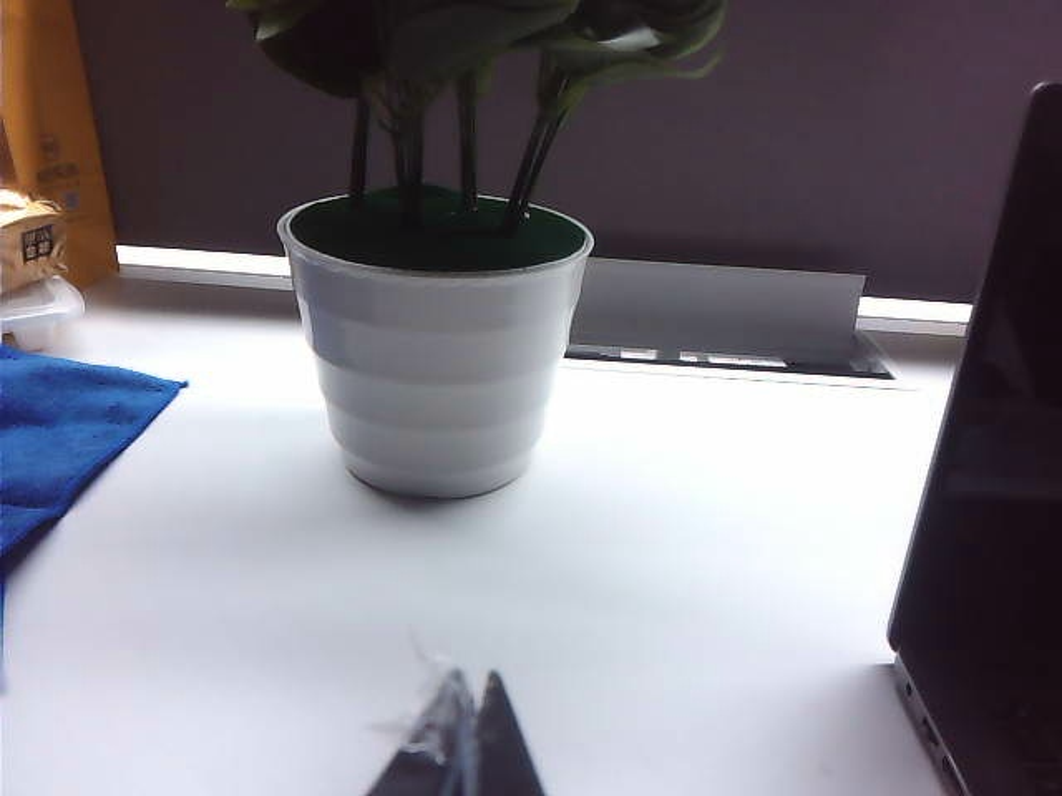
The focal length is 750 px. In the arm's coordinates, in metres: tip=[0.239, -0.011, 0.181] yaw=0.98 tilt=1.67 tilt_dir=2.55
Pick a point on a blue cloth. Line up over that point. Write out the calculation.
Blue cloth: pixel (68, 431)
Where the gripper would land: below the picture
Offset right in the picture ≈ -0.258 m
Offset up in the picture ≈ 0.315 m
Picture right, in the arm's axes = (cos(yaw), sin(yaw)) = (cos(0.98), sin(0.98)) = (0.557, 0.830)
Picture up, in the arm's axes = (-sin(yaw), cos(yaw)) = (-0.830, 0.557)
Move = offset right · picture right + offset up · picture up = -0.258 · (0.557, 0.830) + 0.315 · (-0.830, 0.557) = (-0.405, -0.039) m
New position = tip + move = (0.239, -0.011) + (-0.405, -0.039) = (-0.166, -0.050) m
Distance to move = √((-0.405)² + (-0.039)²) = 0.407 m
Lined up before moving (within 0.02 m)? 0.407 ≥ 0.02, so no
